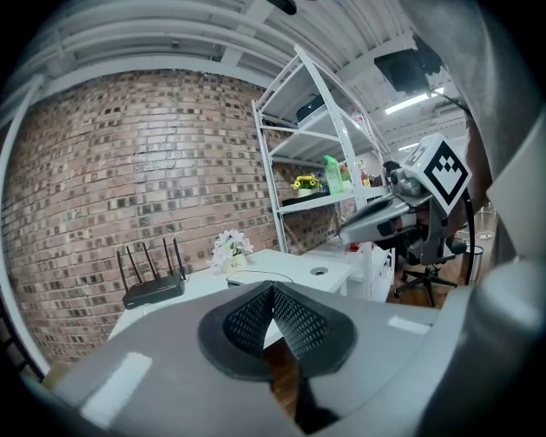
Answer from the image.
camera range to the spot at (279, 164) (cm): 105
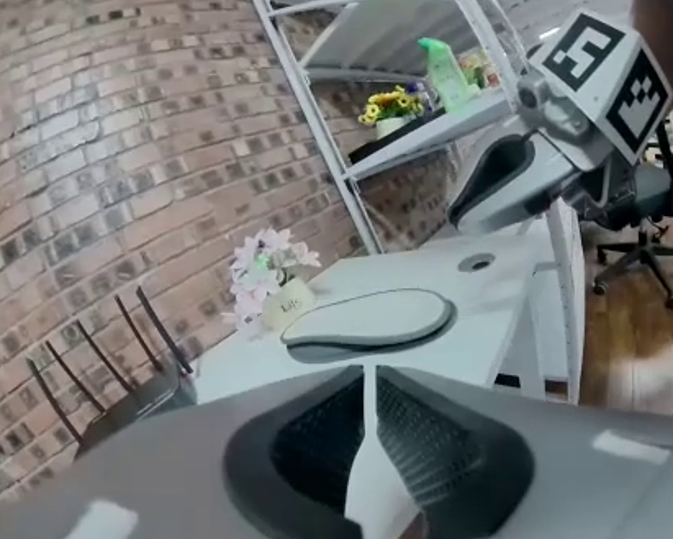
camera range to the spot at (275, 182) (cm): 72
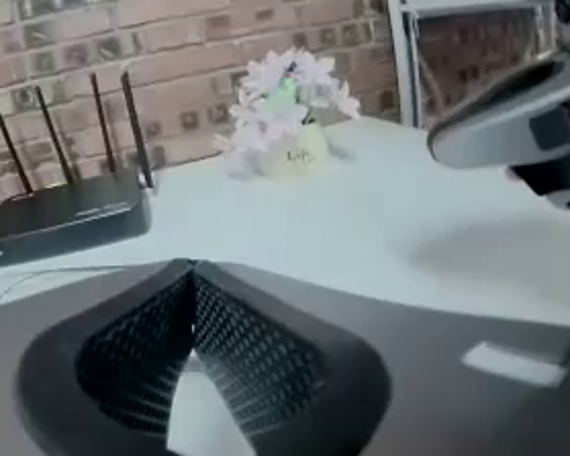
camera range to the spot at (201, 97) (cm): 56
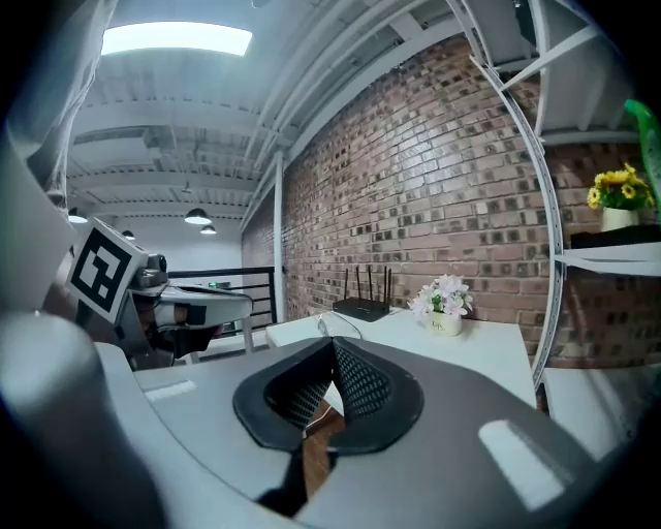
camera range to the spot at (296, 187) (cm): 171
